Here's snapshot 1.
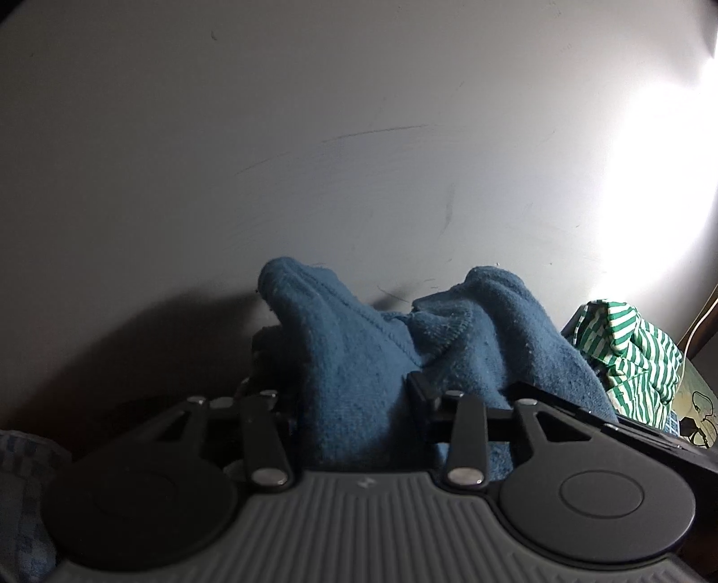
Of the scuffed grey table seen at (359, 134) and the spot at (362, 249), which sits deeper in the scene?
I think the spot at (362, 249).
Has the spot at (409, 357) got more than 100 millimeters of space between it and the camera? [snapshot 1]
Yes.
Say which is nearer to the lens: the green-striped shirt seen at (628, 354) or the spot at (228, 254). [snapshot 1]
the spot at (228, 254)
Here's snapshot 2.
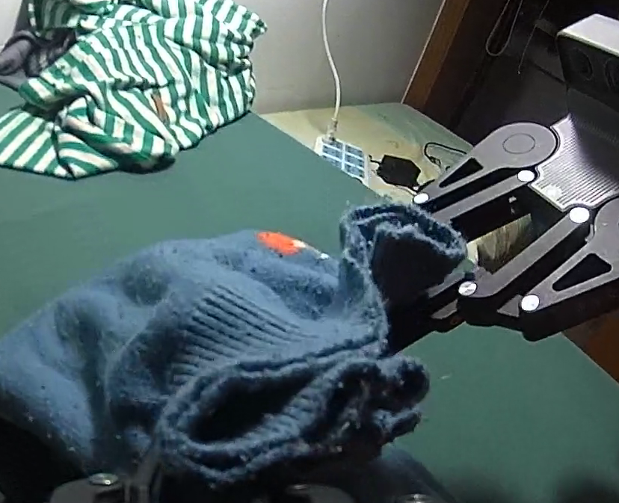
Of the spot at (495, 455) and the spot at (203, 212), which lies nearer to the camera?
That's the spot at (495, 455).
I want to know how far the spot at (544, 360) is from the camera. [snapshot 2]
458 millimeters, roughly.
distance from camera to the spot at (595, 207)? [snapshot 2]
Looks like 215 millimeters.
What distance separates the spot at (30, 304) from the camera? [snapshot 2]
301 millimeters from the camera.
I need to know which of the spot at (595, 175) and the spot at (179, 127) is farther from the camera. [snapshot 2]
The spot at (179, 127), by depth.
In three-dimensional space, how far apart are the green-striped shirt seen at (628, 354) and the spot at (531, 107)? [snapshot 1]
roughly 398 millimeters
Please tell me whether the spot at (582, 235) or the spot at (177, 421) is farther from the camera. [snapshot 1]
The spot at (582, 235).
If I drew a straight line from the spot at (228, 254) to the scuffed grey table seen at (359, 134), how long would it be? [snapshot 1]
Close to 120 millimeters.
